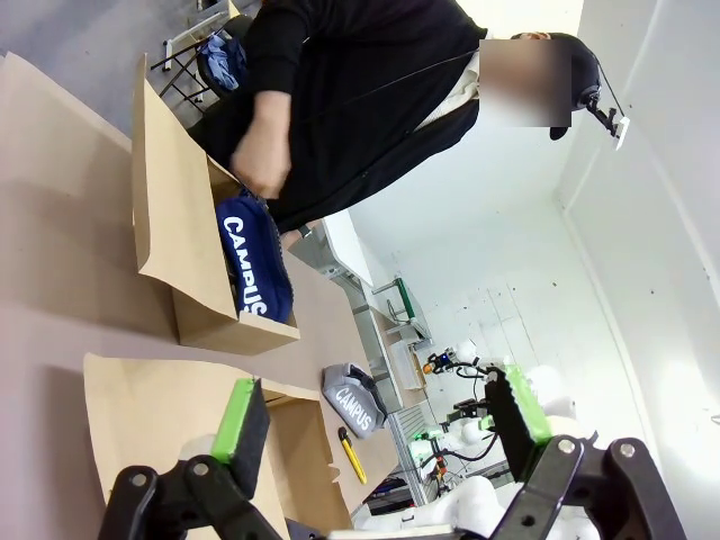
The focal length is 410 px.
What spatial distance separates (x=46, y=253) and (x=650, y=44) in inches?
110.78

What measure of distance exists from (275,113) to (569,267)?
3611 mm

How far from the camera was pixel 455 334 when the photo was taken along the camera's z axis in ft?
11.80

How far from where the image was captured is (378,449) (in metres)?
1.03

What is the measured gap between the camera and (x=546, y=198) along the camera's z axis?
12.298ft

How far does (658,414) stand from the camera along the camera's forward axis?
2619mm

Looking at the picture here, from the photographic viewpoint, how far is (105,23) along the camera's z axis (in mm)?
1673

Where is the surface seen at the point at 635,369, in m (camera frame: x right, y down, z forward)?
(2.412, 0.820, 2.948)

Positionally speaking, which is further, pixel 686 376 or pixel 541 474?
pixel 686 376

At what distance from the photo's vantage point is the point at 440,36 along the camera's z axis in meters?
0.64

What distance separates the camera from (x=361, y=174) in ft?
2.66

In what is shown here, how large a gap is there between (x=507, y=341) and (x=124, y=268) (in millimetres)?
3461

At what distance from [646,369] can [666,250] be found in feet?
3.70

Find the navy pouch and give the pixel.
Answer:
[252,263]

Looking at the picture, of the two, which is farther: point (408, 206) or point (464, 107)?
point (408, 206)

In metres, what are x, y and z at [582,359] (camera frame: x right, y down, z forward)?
(1.945, 0.730, 3.162)

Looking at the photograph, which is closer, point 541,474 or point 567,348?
point 541,474

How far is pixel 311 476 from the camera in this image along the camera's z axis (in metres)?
0.54
